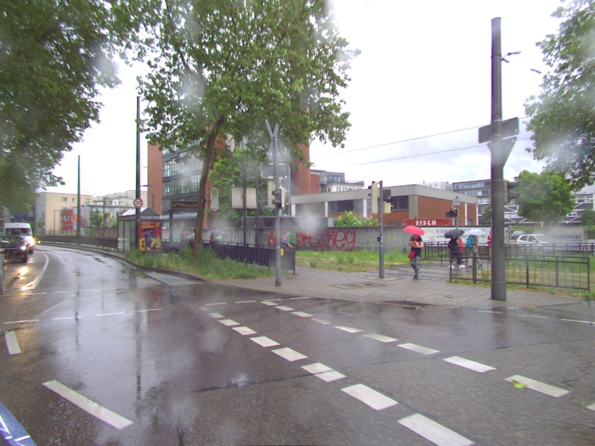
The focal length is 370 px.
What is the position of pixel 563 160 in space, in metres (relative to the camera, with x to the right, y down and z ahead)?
(16.03, -3.65, 22.84)

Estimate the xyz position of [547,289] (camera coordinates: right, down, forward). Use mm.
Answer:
(7105, 1850, 10787)

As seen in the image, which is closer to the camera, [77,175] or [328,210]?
[328,210]

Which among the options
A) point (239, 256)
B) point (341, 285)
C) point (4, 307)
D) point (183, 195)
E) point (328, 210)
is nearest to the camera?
point (4, 307)

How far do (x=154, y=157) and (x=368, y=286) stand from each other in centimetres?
6174

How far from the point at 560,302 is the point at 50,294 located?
12.7m

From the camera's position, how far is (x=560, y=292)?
10.2 meters

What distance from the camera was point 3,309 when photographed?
7.67 metres

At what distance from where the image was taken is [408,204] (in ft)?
109

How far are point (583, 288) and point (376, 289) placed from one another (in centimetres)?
539

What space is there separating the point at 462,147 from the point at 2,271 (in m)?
19.4

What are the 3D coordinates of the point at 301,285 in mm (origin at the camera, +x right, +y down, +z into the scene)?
(98, 1892, 11558)

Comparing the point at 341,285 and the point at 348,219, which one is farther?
the point at 348,219

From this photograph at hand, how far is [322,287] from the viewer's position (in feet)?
37.1

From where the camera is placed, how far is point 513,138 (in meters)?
9.00

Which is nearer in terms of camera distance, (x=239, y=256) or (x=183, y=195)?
(x=239, y=256)

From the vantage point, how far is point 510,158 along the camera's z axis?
9.10m

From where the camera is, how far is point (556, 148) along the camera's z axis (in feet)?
65.3

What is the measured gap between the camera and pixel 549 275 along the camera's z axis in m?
13.5

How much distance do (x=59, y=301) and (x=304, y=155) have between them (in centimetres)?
847

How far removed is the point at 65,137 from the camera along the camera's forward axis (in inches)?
629

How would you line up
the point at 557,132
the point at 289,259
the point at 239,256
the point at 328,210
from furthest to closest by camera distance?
1. the point at 328,210
2. the point at 557,132
3. the point at 239,256
4. the point at 289,259

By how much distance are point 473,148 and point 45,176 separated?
3224 cm
